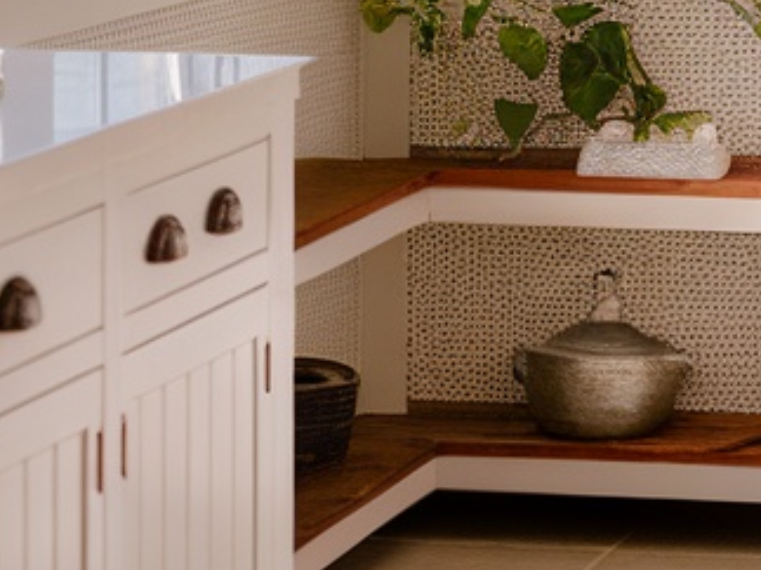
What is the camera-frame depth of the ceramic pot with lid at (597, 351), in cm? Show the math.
Edge pixels: (543, 430), (653, 333)
Physical size across the view ≈ 23.8 cm
Size in pixels = √((653 - 543)² + (430 - 333)²) = 147 px
Focal length ≈ 3380 px
Depth = focal length × physical size / size in pixels = 3380 × 23.8 / 147 = 547.2 cm
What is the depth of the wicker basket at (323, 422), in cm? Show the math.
Edge pixels: (323, 357), (323, 469)
Physical size across the view ≈ 17.4 cm
Size in pixels = 469 - 357 = 112 px
Depth = focal length × physical size / size in pixels = 3380 × 17.4 / 112 = 525.1 cm
